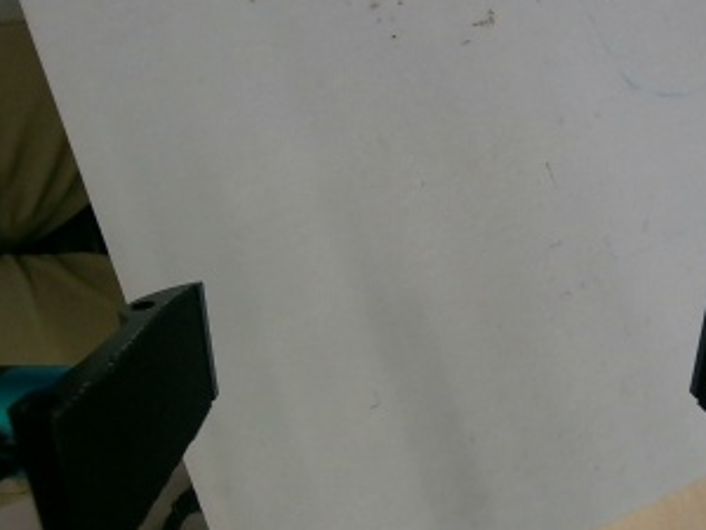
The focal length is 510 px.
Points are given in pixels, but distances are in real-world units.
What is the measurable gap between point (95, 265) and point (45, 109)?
13.3 centimetres

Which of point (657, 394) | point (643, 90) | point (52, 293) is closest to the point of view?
point (657, 394)

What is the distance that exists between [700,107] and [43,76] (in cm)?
48.5

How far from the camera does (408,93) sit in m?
0.286

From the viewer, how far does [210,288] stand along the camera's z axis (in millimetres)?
277

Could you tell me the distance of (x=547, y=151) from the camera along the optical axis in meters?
0.278

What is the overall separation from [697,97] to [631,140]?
49 mm

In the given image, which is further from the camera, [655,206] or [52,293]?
[52,293]

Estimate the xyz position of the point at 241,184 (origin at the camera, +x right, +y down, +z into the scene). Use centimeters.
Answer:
(-6.0, -4.3, 28.3)

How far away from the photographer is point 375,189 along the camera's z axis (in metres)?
0.279

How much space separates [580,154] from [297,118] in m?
0.159

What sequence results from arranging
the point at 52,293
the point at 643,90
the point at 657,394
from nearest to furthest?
1. the point at 657,394
2. the point at 643,90
3. the point at 52,293

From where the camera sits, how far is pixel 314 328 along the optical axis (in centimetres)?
27.2

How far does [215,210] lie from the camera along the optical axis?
282mm

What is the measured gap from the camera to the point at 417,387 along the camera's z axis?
26.6 centimetres

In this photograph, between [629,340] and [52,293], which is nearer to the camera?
[629,340]

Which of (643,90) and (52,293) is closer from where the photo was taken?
(643,90)

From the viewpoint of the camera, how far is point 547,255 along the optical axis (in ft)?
0.889

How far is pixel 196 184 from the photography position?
284 millimetres

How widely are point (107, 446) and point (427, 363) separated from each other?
211 mm

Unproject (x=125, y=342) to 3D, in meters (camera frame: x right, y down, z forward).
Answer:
(-0.032, 0.011, 0.076)

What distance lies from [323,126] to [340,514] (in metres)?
0.205

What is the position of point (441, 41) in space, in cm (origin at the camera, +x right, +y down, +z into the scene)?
(5.1, -12.8, 28.9)
